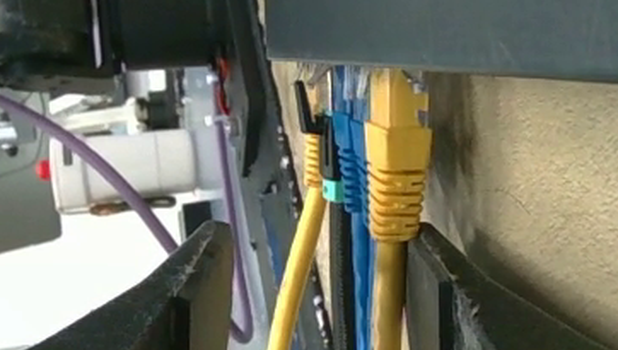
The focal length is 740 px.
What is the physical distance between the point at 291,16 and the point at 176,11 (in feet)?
0.898

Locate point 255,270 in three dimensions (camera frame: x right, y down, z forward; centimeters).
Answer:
(-3.2, 5.7, 44.7)

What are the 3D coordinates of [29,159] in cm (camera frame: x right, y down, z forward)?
(-50.2, -2.8, 134.1)

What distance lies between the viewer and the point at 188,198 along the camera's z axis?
2.828ft

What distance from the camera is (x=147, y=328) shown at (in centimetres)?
9.0

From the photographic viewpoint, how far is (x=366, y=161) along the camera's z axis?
14.1 centimetres

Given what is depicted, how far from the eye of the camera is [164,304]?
3.88 inches

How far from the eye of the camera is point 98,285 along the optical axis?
2.625 m

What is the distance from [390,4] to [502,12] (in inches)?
1.24

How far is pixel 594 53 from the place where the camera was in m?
0.058

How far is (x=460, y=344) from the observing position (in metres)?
0.096

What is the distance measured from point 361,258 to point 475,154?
0.034m

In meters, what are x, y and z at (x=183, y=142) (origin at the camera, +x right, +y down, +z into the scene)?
(-0.144, -0.038, 0.855)

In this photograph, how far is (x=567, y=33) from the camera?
0.062m

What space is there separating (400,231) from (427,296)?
0.020 meters

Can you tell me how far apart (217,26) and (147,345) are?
0.345 meters

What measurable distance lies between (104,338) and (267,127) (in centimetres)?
29.0

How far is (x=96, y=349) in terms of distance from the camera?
0.275ft
